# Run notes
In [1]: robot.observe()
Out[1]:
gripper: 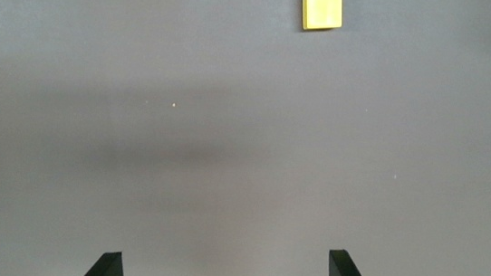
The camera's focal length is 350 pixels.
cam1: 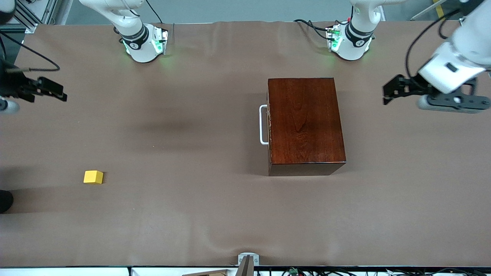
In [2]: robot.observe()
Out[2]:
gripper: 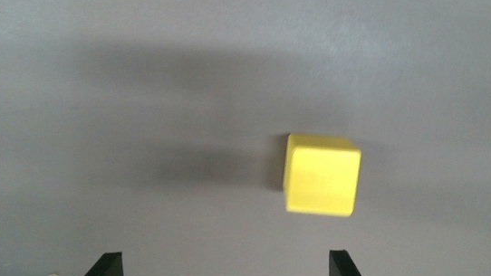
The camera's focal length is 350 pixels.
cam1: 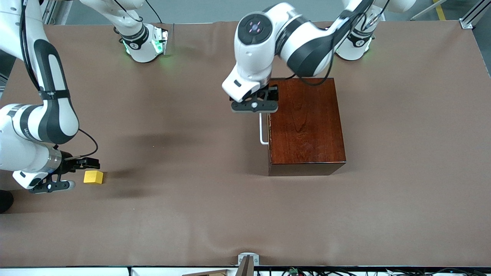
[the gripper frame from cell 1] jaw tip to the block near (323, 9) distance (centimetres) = 41
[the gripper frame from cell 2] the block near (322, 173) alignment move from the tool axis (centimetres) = 6 right, then 2 up
